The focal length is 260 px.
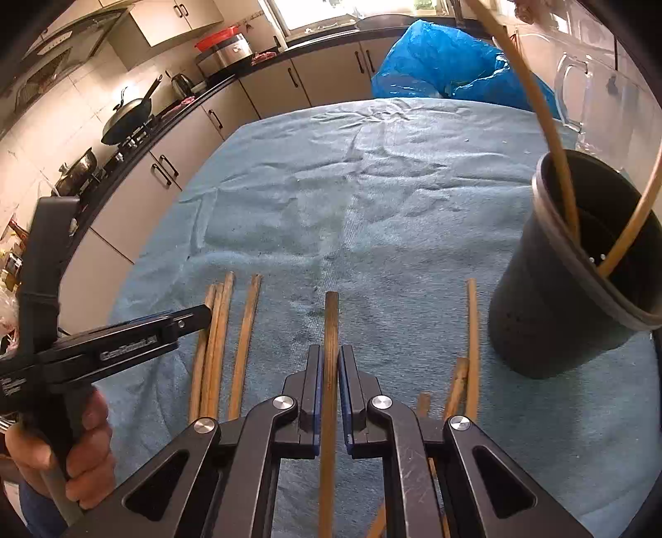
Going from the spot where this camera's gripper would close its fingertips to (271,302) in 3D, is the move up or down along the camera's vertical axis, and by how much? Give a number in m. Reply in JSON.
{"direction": "up", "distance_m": 0.024}

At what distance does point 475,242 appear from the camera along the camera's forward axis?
0.16 metres

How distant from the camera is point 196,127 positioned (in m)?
0.92

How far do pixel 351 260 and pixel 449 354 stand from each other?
0.315ft

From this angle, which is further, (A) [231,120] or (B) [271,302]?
(A) [231,120]

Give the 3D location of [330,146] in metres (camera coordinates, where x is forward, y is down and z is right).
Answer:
(0.279, -0.173, 0.005)

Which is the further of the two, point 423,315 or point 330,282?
point 330,282

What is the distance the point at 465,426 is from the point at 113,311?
0.40 m

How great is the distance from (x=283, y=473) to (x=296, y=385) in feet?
0.28

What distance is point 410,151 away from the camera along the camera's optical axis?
232mm

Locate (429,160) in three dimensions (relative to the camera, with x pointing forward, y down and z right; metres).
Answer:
(0.218, -0.126, 0.104)

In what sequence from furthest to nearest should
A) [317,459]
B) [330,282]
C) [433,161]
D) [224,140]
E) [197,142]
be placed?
[224,140] → [197,142] → [433,161] → [330,282] → [317,459]

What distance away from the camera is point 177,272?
249 millimetres

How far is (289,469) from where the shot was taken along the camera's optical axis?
0.412 feet

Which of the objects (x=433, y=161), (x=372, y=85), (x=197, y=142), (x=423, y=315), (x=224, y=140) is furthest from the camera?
(x=224, y=140)

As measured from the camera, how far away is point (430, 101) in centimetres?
28.4

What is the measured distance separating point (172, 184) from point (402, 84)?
956 mm

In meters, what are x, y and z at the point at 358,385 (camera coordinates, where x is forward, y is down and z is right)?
(0.090, 0.037, 0.012)

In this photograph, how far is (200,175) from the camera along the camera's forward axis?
0.36 m

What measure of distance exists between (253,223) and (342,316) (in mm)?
142

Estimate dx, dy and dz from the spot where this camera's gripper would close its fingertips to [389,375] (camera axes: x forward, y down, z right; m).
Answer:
(0.010, 0.016, 0.036)

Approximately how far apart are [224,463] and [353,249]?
0.536 feet

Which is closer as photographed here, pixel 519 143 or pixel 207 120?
pixel 519 143

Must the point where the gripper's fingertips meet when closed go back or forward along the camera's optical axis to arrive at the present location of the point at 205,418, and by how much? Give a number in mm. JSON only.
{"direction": "back", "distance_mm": 61}

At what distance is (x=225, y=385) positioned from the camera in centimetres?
16.6

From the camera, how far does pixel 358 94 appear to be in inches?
40.94

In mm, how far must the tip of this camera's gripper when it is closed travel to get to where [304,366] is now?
35
